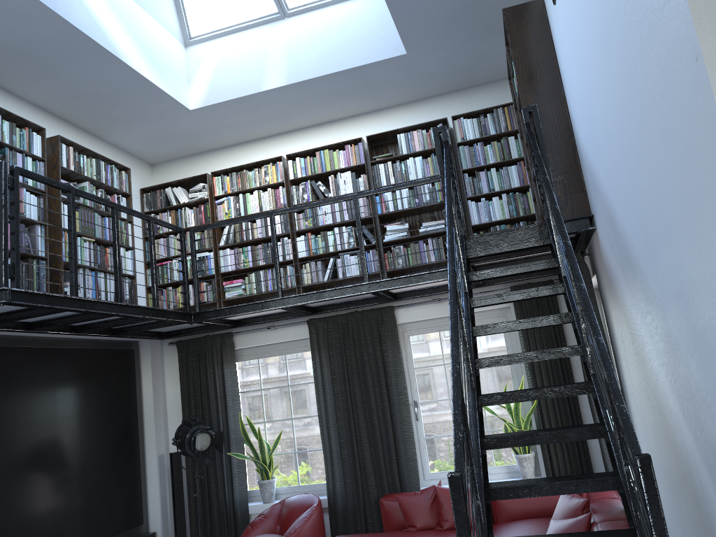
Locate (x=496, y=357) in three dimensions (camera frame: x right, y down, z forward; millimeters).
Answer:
(704, 578, 3142)

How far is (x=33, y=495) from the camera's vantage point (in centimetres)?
502

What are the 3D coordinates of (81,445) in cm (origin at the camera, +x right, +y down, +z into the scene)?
(-252, 183, 564)

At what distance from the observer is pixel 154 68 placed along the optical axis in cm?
564

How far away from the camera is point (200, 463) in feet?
21.4

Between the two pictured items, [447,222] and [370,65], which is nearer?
[447,222]

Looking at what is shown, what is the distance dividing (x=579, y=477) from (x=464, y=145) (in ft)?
13.9

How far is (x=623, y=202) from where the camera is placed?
115 inches

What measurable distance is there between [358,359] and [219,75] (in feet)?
10.4

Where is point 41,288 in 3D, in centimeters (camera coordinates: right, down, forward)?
(-254, 36, 498)

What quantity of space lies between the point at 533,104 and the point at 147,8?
3.65 metres

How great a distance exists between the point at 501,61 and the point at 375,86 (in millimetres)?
1259

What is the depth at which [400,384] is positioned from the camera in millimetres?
6088

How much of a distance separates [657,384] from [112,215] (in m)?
4.10

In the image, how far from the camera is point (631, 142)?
2517mm

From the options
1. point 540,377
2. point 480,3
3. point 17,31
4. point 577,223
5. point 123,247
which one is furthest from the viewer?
point 123,247

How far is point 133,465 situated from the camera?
6288 millimetres

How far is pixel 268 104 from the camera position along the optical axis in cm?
629

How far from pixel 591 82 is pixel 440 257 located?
10.00 ft

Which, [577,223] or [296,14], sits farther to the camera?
[296,14]

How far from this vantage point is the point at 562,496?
4653 millimetres

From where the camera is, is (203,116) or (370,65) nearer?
(370,65)

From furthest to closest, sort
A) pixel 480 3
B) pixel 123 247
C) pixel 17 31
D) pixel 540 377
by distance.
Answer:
pixel 123 247, pixel 540 377, pixel 480 3, pixel 17 31
